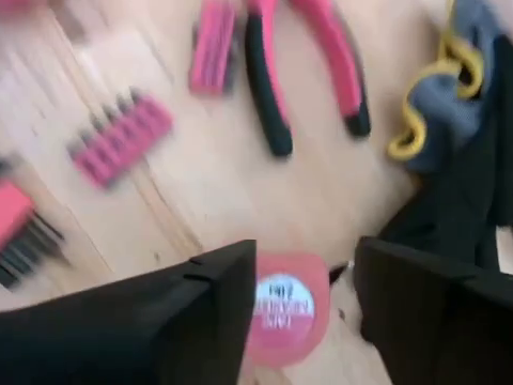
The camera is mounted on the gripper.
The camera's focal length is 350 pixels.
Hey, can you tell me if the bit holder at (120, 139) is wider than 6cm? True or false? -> False
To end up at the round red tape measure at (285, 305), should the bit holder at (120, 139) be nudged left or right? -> Right
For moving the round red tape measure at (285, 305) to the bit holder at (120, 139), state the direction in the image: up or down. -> Up
